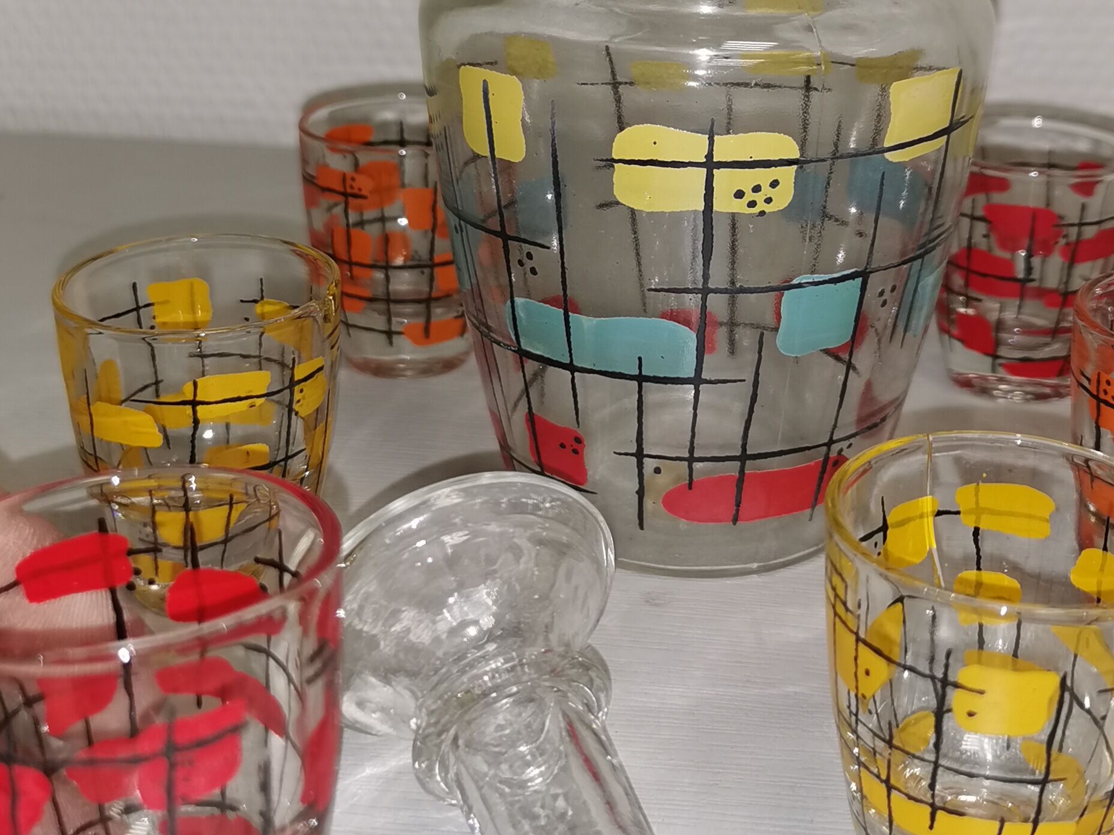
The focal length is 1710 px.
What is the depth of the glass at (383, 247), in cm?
36.9
